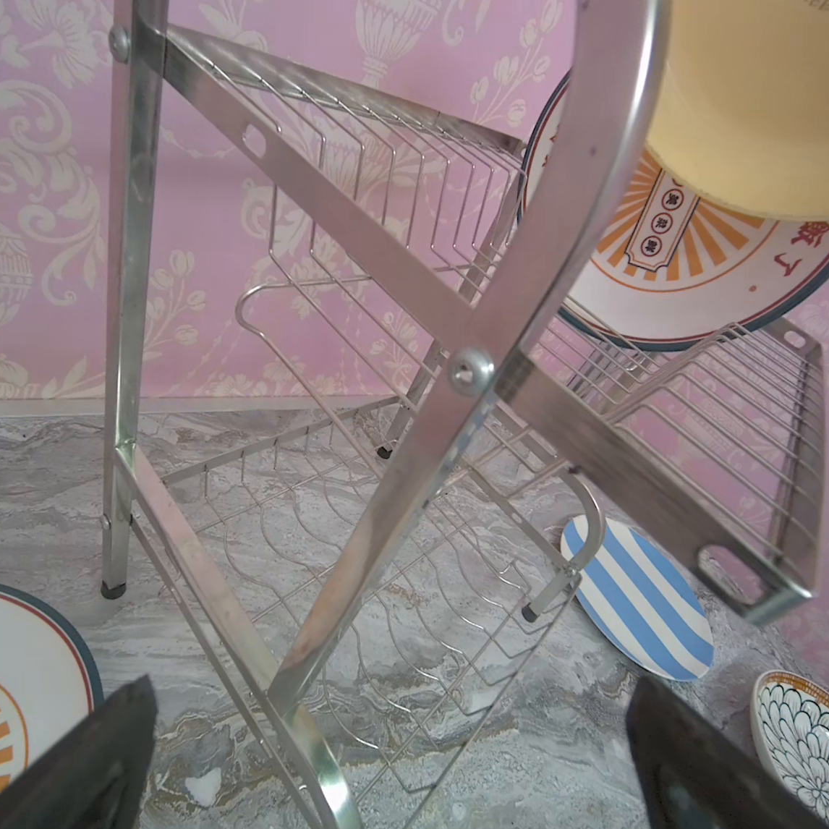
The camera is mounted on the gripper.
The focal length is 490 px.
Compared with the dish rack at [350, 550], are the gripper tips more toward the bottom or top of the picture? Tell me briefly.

The gripper tips are nearer the bottom of the picture than the dish rack at [350, 550].

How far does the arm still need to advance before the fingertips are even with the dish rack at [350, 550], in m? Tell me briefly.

0.052 metres from the fingertips.

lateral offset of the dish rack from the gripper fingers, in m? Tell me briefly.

Maybe 0.012 metres to the left.

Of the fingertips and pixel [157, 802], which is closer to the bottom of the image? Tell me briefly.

Pixel [157, 802] is closer to the bottom edge than the fingertips.

